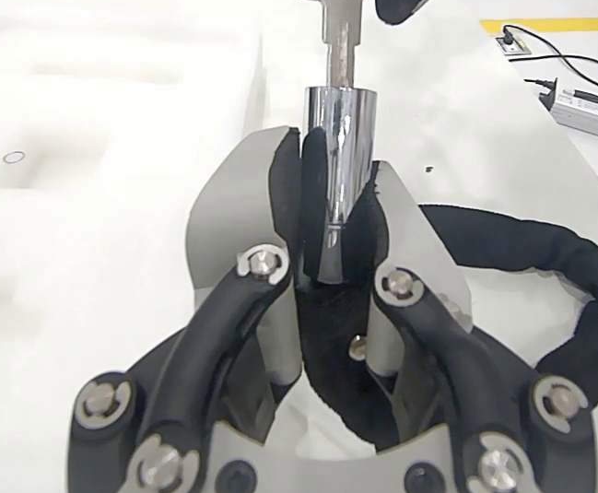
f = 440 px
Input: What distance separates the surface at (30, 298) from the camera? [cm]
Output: 19.4 centimetres
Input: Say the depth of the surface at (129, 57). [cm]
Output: 29.4 centimetres
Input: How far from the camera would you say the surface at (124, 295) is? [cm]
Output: 19.6 centimetres
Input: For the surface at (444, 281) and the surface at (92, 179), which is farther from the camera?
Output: the surface at (92, 179)
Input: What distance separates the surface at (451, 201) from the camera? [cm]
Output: 27.9 centimetres
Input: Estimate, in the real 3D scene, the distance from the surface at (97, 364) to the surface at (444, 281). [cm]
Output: 14.2 centimetres
